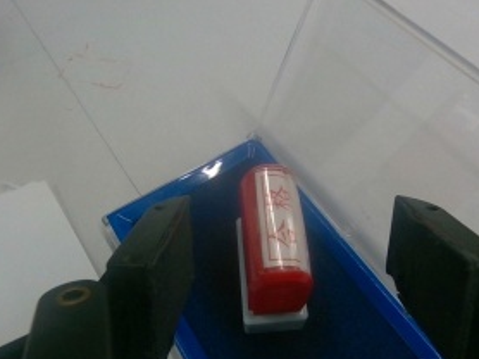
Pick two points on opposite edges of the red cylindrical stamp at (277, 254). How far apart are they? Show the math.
Actual span ~ 4.8 cm
Edges: (269, 164), (282, 310)
Span in the image = sqrt((282 - 269)**2 + (310 - 164)**2) = 147 px
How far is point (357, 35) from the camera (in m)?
0.260
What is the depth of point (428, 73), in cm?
24.2
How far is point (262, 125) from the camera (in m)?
0.218
